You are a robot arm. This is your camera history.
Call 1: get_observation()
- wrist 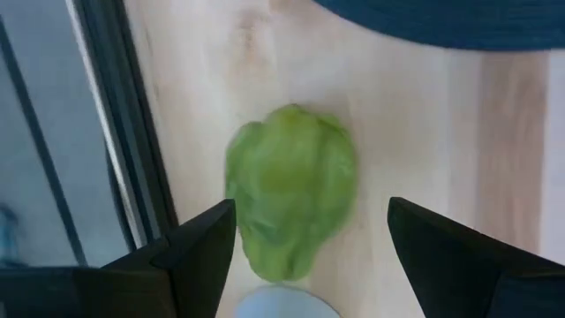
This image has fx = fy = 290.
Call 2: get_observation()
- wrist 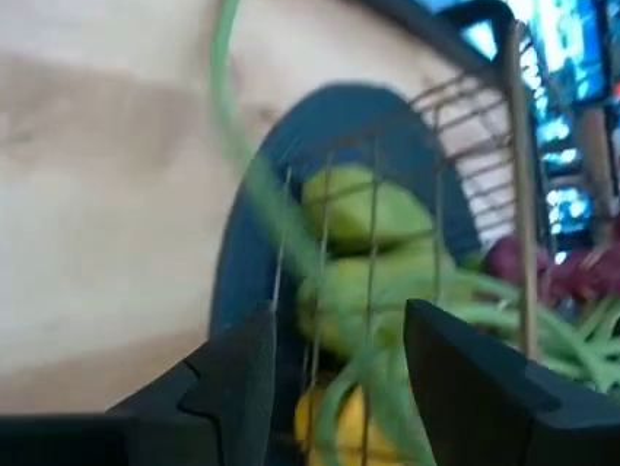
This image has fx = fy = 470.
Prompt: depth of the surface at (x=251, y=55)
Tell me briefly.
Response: Close to 245 mm.

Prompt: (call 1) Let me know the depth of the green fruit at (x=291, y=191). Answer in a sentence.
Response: The camera is 126 mm from the green fruit at (x=291, y=191).

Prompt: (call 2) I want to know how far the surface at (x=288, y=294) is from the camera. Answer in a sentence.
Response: The depth is 240 mm.

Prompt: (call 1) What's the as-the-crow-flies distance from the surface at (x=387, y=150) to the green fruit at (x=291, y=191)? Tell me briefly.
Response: approx 68 mm

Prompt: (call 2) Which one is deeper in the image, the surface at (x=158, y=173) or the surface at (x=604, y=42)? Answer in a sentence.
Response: The surface at (x=604, y=42) is the more distant one.

